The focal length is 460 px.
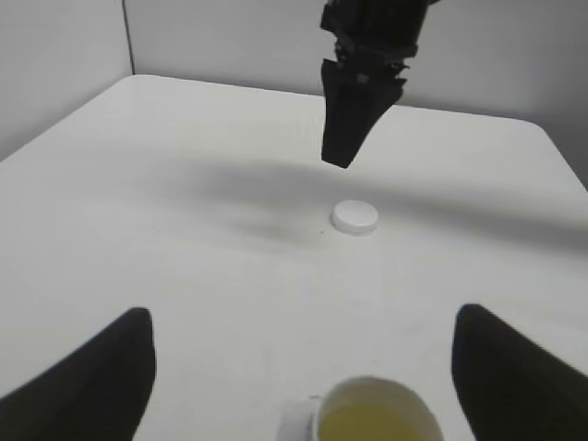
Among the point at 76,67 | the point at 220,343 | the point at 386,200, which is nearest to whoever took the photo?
the point at 220,343

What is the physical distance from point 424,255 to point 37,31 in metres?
0.473

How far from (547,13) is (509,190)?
0.815ft

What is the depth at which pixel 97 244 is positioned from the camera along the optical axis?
0.365 m

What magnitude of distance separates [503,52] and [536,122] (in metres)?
0.109

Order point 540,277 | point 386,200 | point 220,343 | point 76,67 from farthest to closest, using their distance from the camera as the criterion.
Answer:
point 76,67, point 386,200, point 540,277, point 220,343

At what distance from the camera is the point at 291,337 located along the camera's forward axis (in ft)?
0.994

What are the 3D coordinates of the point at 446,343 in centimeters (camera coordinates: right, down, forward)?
(10.1, 8.1, 30.8)

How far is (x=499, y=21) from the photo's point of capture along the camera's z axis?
0.562 metres

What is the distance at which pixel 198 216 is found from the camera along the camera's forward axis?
0.402 m

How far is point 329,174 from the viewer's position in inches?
18.66

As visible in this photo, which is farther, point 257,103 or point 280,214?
point 257,103

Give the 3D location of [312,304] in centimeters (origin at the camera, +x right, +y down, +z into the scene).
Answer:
(1.3, 6.0, 32.8)

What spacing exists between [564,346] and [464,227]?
12.9 centimetres

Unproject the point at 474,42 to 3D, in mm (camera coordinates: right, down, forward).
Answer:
(230, -227, 580)

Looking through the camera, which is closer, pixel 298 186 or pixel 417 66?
pixel 298 186

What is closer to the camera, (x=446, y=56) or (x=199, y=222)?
(x=199, y=222)

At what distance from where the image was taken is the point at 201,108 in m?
0.588

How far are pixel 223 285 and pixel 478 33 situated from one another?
1.529 ft

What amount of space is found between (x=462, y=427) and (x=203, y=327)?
0.543 feet

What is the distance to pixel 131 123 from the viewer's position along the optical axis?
0.543 metres

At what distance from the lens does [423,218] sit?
1.373 feet

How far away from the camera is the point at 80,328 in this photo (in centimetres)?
29.9
